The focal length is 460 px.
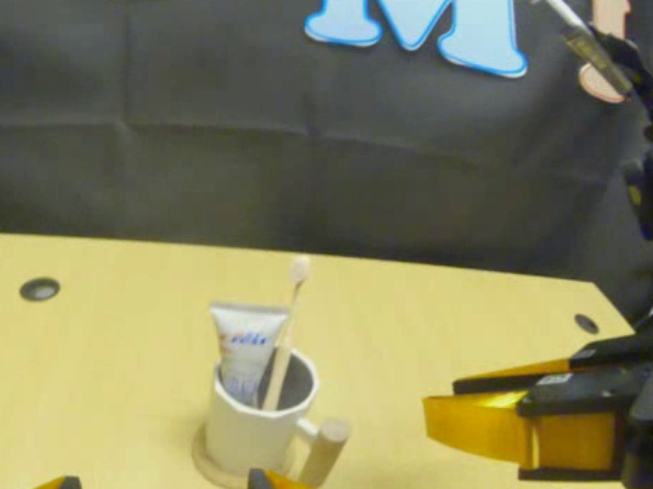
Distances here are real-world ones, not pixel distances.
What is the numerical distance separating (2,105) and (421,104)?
30.23 inches

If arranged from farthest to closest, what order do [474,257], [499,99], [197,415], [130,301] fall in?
[474,257] > [499,99] > [130,301] > [197,415]

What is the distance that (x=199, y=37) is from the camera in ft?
2.217

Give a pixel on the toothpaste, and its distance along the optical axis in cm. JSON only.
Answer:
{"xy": [244, 348], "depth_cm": 26.5}

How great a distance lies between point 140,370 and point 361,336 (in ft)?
0.902

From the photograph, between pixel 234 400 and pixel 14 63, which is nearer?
pixel 234 400

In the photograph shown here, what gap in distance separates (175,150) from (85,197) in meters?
0.201

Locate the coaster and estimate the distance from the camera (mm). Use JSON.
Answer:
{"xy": [210, 468], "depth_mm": 313}

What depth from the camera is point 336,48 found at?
71.6 centimetres

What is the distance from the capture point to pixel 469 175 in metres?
0.837

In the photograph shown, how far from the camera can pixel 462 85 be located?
0.757m

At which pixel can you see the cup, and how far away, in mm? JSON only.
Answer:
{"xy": [259, 426], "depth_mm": 275}

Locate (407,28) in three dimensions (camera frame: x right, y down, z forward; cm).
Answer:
(17.8, -42.8, 70.2)

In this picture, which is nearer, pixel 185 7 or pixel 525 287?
pixel 185 7

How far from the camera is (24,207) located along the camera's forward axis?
70.7 cm

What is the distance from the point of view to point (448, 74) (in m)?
0.747

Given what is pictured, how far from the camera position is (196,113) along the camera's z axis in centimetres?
73.3

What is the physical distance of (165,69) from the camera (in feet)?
2.255

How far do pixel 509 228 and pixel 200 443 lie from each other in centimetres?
78.3

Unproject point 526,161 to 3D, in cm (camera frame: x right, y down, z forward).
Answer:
(42.0, -19.2, 82.7)
